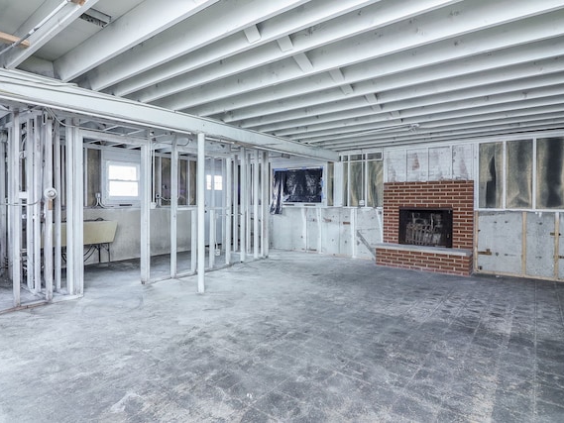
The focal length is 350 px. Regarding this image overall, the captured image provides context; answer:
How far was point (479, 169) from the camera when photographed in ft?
22.7

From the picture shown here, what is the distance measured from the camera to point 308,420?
2198 millimetres

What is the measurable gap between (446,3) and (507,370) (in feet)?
9.41

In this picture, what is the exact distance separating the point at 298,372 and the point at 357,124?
4159 millimetres

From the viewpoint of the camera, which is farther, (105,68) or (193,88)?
(193,88)

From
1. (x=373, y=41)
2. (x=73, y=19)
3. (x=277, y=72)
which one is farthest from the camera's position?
(x=277, y=72)

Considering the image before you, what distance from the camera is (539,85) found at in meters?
3.88

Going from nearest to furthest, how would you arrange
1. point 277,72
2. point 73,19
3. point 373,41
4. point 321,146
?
point 73,19
point 373,41
point 277,72
point 321,146

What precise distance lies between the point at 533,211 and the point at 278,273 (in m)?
4.78

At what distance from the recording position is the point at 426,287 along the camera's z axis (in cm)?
557

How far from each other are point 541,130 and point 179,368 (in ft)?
22.6

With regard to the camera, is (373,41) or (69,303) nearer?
(373,41)

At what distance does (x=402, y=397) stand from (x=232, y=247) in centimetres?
735

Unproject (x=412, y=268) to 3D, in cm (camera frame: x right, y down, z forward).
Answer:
(262, 115, 702)

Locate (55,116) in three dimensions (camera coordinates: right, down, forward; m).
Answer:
(-2.93, -1.23, 4.41)

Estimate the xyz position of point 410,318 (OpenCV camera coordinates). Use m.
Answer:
(1.51, 1.25, 4.10)

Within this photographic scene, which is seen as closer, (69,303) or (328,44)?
(328,44)

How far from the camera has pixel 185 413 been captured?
2.24m

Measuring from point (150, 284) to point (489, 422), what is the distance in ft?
16.0

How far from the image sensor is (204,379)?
265cm

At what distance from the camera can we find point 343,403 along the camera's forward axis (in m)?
2.39

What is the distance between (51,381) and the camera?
102 inches

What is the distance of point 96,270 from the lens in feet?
21.7
